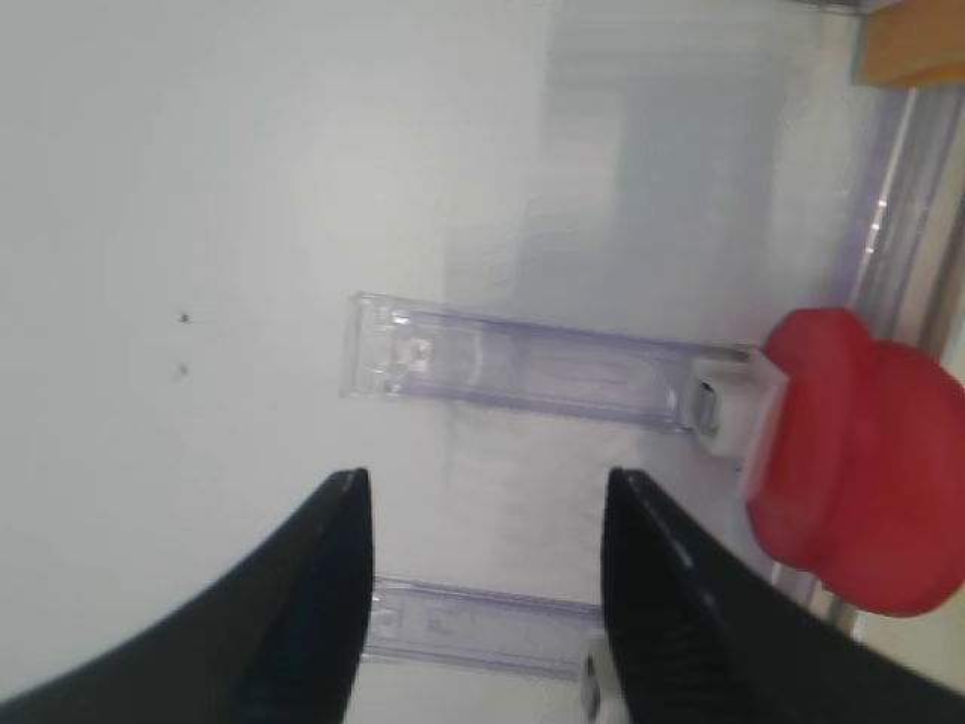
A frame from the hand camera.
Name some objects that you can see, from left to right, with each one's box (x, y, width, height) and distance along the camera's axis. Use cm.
- red plastic object: [748, 309, 217, 306]; 19.2 cm
- orange wooden block: [861, 0, 104, 86]; 21.2 cm

